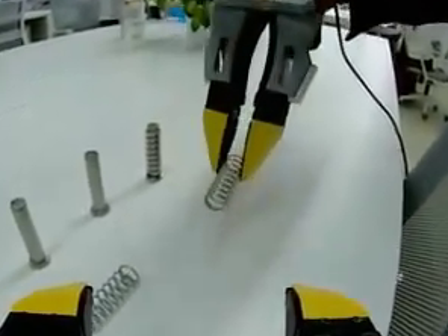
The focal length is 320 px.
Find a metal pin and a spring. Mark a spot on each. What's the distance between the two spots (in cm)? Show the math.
Metal pin: pixel (18, 208), depth ≈ 18.4 cm
Spring: pixel (221, 189), depth ≈ 22.7 cm
Difference in the image plane ≈ 13.5 cm
Depth difference = 22.7 - 18.4 = 4.3 cm
Straight-line distance = √(difference in the image plane² + depth difference²) = √(13.5² + 4.3²) = 14.2 cm
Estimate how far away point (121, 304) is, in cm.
18.9
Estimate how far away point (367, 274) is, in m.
0.208
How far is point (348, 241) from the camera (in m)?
0.242
